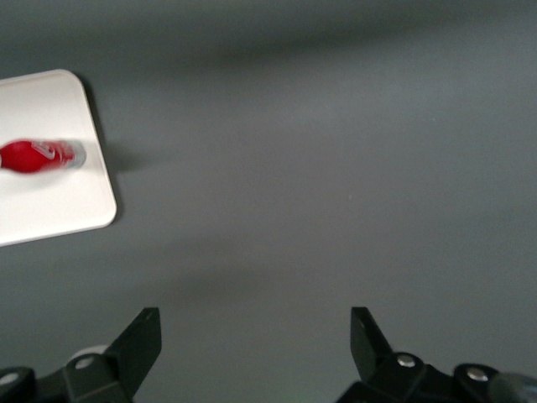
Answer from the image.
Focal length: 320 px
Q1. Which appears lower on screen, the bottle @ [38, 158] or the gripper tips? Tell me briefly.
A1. The gripper tips are lower in the 2D image.

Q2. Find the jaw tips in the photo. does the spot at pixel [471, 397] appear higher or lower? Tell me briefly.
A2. The spot at pixel [471, 397] is lower in the photo.

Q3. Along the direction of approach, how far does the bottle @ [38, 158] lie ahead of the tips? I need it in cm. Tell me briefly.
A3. Roughly 28.2 centimetres ahead of the tips.

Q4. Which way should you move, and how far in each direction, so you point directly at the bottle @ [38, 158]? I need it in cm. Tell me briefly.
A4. 30.4 centimetres left and 7.6 centimetres up, roughly.

